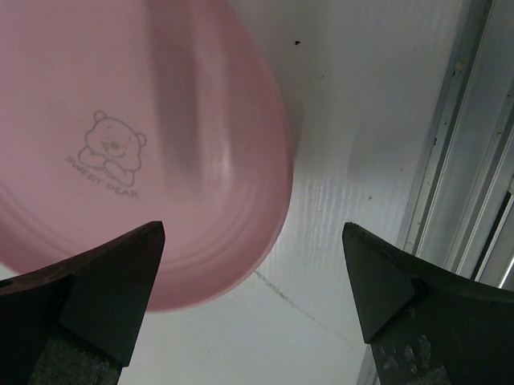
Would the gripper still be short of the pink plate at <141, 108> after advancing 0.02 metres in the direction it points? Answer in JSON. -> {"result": true}
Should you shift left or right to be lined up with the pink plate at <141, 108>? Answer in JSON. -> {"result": "left"}
